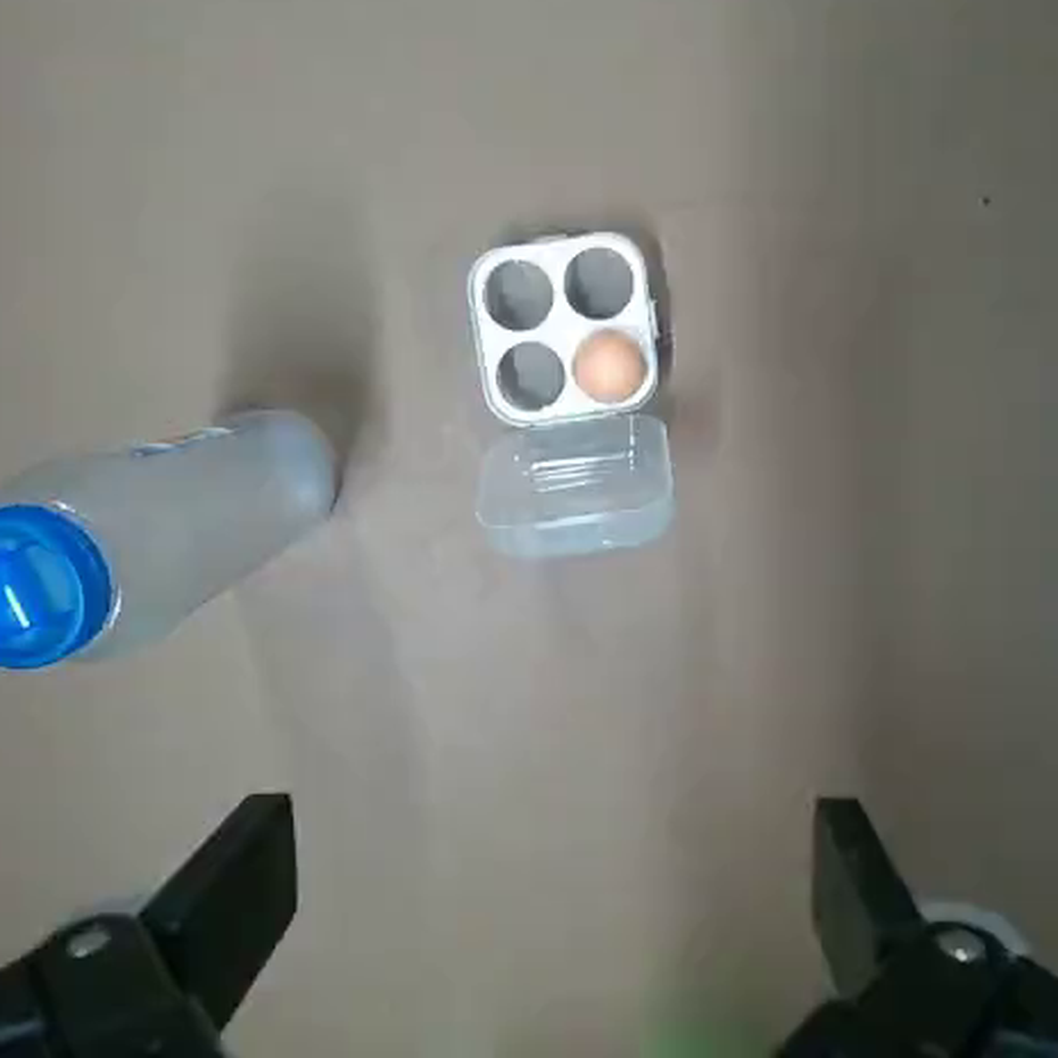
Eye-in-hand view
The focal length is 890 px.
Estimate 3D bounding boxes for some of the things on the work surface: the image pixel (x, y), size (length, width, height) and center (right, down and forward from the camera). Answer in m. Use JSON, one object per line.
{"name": "egg carton", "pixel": [535, 303], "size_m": [0.105, 0.102, 0.032], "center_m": [0.022, -0.118, 0.524]}
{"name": "white tray", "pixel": [579, 474], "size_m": [0.160, 0.114, 0.132], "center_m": [0.017, -0.078, 0.482]}

